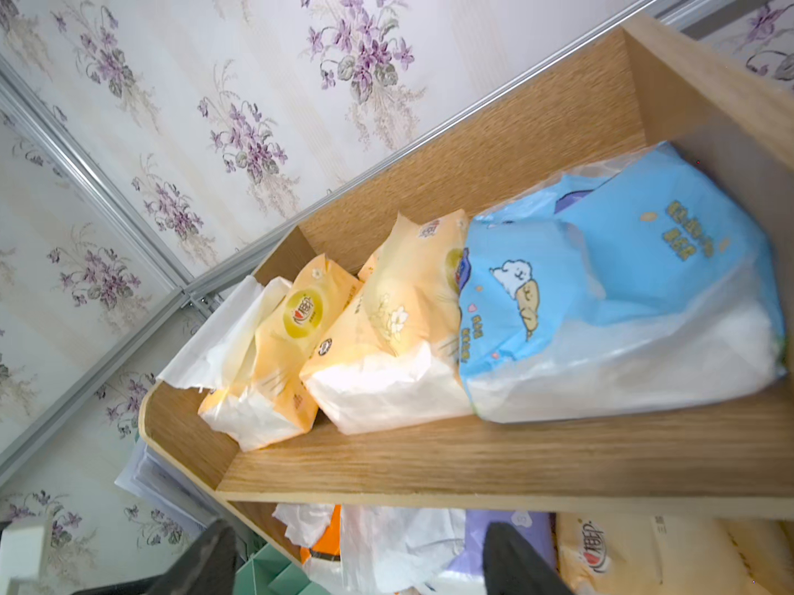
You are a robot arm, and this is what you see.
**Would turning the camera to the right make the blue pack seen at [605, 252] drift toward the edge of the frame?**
no

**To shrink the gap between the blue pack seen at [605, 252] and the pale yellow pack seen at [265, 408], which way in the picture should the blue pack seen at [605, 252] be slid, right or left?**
left

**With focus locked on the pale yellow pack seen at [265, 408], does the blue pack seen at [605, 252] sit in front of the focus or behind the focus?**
in front of the focus

